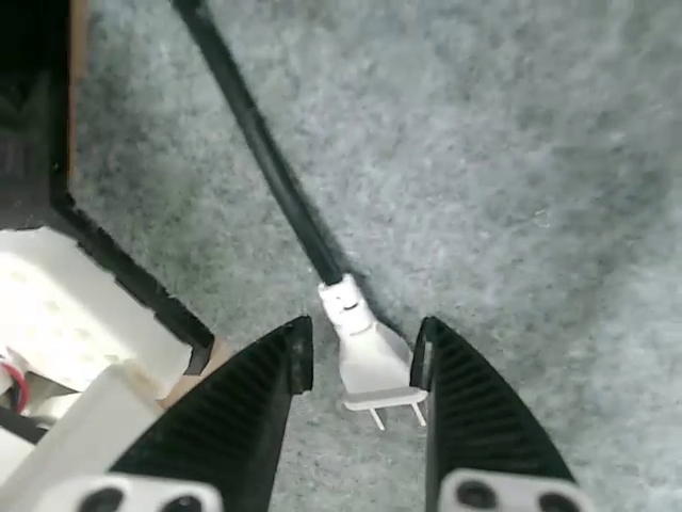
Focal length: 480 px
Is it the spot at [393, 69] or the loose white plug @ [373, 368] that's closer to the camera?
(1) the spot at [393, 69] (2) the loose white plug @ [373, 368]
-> 1
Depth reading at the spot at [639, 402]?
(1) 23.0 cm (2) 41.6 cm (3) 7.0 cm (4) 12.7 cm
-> 4
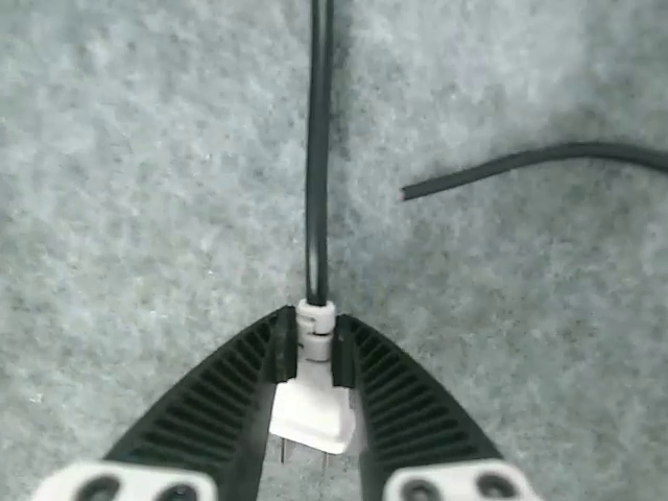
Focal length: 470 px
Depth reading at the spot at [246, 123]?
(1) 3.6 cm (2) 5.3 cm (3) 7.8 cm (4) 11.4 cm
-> 4
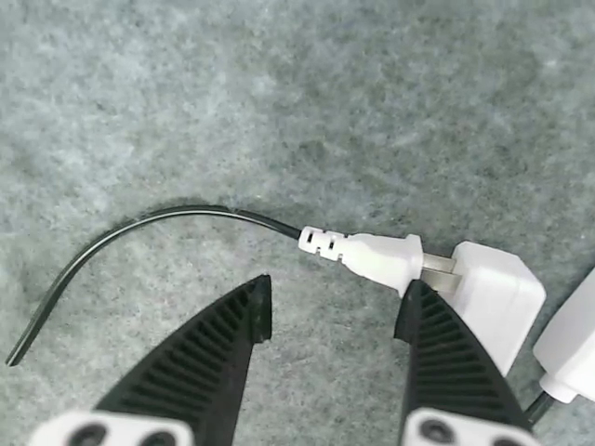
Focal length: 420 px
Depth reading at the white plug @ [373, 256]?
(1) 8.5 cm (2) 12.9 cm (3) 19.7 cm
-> 2
